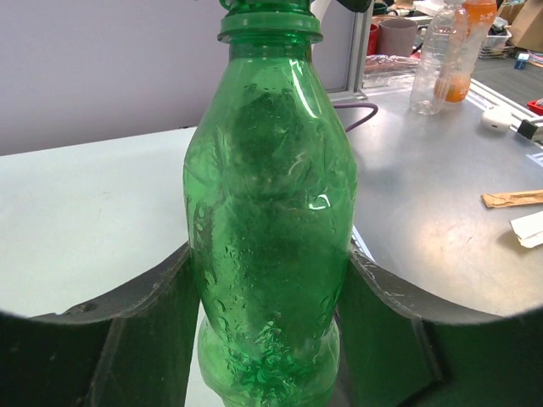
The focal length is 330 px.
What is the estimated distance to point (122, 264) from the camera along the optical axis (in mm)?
404

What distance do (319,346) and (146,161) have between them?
1.710ft

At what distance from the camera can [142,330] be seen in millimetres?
77

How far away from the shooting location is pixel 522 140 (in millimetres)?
568

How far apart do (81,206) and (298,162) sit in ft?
1.601

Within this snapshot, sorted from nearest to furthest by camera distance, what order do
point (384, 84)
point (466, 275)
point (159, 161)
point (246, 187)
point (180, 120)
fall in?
point (246, 187) → point (466, 275) → point (159, 161) → point (180, 120) → point (384, 84)

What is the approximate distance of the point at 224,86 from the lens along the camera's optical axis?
99 mm

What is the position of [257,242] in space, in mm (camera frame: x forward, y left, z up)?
(99, 5, -11)

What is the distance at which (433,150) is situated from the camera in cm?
55.7

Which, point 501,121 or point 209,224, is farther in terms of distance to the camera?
point 501,121

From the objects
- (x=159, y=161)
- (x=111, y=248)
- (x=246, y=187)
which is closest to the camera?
(x=246, y=187)

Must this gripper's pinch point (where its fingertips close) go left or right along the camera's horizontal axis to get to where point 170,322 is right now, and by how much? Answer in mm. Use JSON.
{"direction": "left", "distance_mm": 29}

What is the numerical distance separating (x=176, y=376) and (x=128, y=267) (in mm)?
331

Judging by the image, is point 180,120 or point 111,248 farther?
point 180,120

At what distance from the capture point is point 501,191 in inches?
18.68

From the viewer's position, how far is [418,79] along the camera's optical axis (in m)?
0.633

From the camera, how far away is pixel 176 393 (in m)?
0.104

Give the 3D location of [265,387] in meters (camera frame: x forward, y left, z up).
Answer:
(0.121, 0.003, -0.067)

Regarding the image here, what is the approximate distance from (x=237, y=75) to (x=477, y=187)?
1.619 ft

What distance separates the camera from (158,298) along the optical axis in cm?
8.6

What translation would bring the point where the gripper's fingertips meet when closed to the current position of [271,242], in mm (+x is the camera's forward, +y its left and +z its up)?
(-51, -1, 7)

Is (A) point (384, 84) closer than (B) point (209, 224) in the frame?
No

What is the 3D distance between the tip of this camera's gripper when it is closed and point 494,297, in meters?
0.321

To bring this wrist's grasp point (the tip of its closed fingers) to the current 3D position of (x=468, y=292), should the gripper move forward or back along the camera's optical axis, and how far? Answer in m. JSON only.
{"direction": "forward", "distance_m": 0.207}

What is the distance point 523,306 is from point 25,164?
2.461ft

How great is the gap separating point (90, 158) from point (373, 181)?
0.482 m

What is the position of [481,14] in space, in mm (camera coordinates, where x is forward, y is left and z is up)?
(552, -348, 322)
